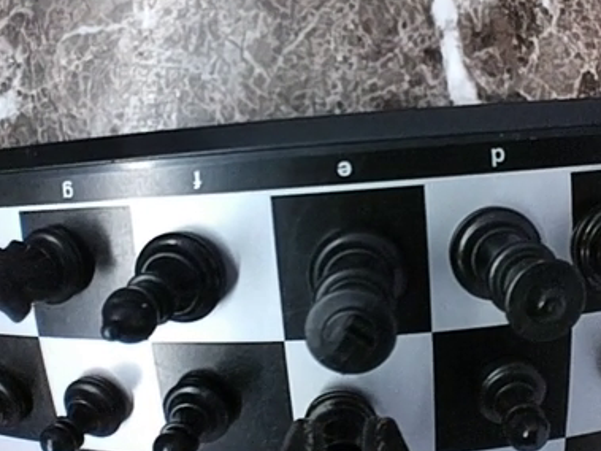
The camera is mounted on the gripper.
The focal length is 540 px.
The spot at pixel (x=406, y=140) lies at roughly 10.7 centimetres from the camera.
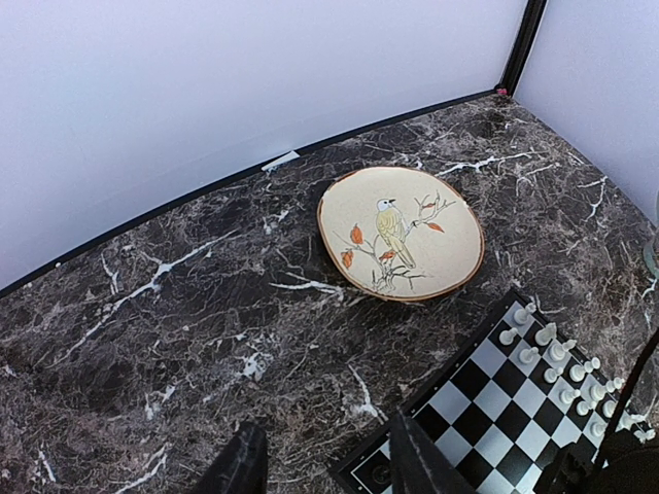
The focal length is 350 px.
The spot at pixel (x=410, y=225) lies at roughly 42.2 centimetres from the camera.
